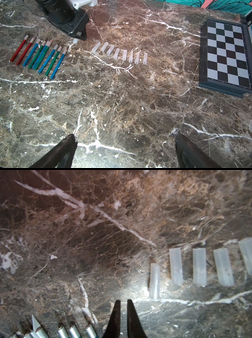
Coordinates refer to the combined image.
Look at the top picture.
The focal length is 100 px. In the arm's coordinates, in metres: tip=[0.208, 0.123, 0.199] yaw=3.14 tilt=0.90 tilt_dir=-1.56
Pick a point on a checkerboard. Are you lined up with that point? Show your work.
Checkerboard: at (228, 55)
Going straight down, the gripper lands at: (126, 134)
Error right in the picture ≈ 0.318 m
Error up in the picture ≈ 0.209 m
Picture right, in the arm's axes = (cos(yaw), sin(yaw)) = (cos(3.14), sin(3.14)) = (-1.000, 0.002)
Picture up, in the arm's axes = (-sin(yaw), cos(yaw)) = (-0.002, -1.000)
Move = error right × picture right + error up × picture up = 0.318 × (-1.000, 0.002) + 0.209 × (-0.002, -1.000) = (-0.318, -0.208) m
New position = tip + move = (0.208, 0.123) + (-0.318, -0.208) = (-0.110, -0.085) m
Distance to move = √((-0.318)² + (-0.208)²) = 0.380 m
Lined up (within 0.02 m)? 0.380 ≥ 0.02, so no
